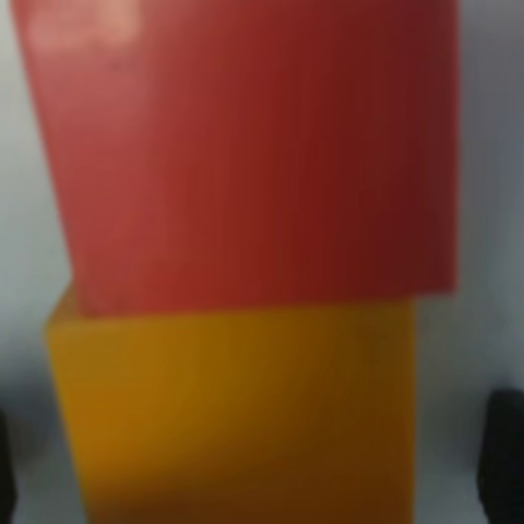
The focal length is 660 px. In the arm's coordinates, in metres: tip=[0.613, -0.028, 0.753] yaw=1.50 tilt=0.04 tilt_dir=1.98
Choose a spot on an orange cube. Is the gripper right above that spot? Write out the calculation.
Orange cube: pixel (231, 415)
Spot straight below the gripper: (238, 434)
Gap right in the image ≈ -0.003 m
Gap up in the image ≈ 0.021 m
Image right, in the arm's axes = (cos(yaw), sin(yaw)) = (cos(1.50), sin(1.50)) = (0.071, 0.997)
Image up, in the arm's axes = (-sin(yaw), cos(yaw)) = (-0.997, 0.071)
Move = gap right × image right + gap up × image up = -0.003 × (0.071, 0.997) + 0.021 × (-0.997, 0.071) = (-0.021, -0.002) m
Target = tip + move = (0.613, -0.028) + (-0.021, -0.002) = (0.592, -0.030) m
Distance to move = √((-0.021)² + (-0.002)²) = 0.021 m
Lined up (within 0.02 m)? 0.021 ≥ 0.02, so no
